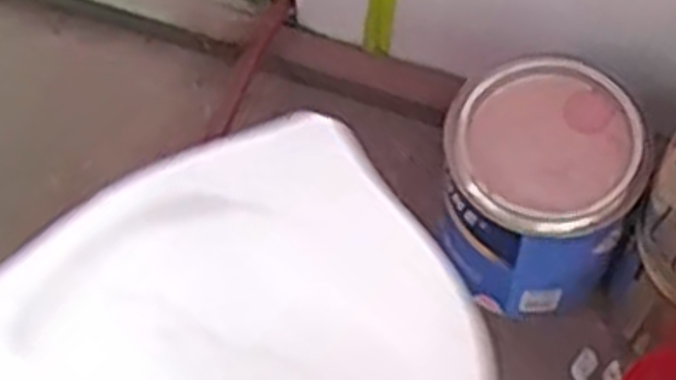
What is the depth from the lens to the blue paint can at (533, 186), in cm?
65.1
